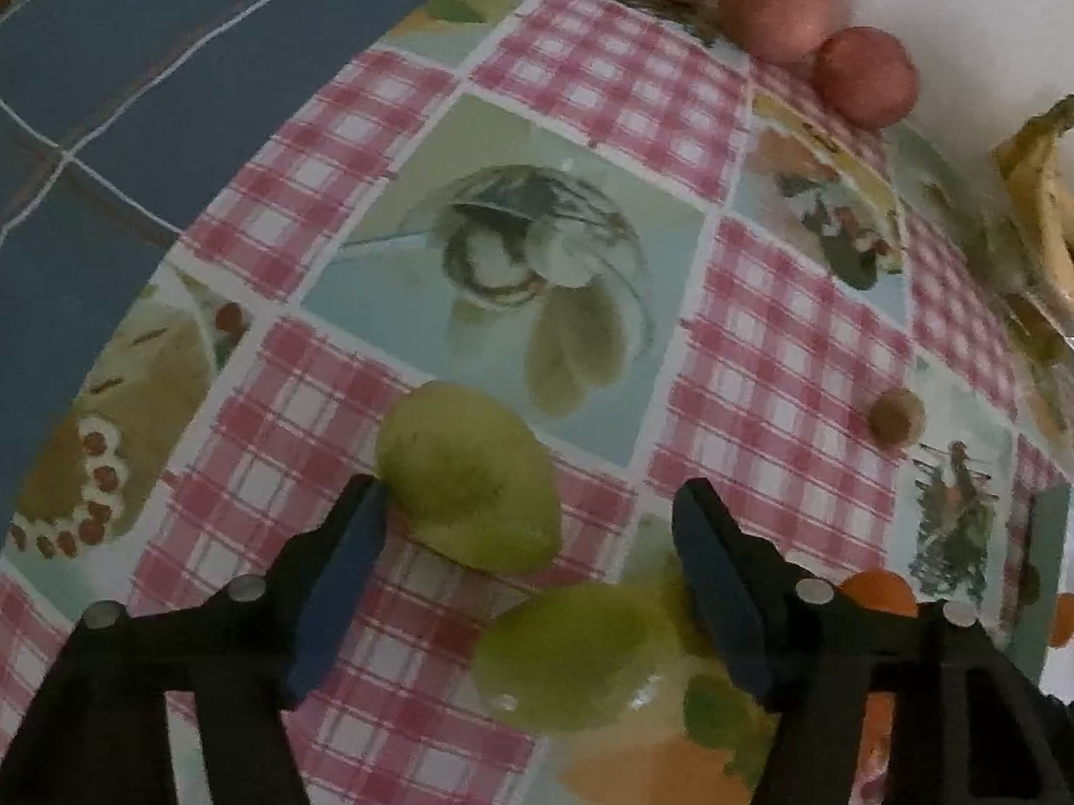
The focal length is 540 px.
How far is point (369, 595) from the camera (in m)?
0.129
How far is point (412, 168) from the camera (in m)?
0.186
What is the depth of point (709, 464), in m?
0.170
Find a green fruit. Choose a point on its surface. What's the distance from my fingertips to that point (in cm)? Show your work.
Where the fingertips would meet: at (523, 479), depth ≈ 13.1 cm
Green fruit: at (469, 473), depth ≈ 11.7 cm
Ahead = object depth - fingertip depth = 11.7 - 13.1 = -1.4 cm
Right of the fingertips ≈ -1.2 cm
Down from the fingertips ≈ -0.5 cm
Total distance = √(ahead² + right² + down²) = √((-1.4)² + (-1.2)² + (-0.5)²) = 1.9 cm
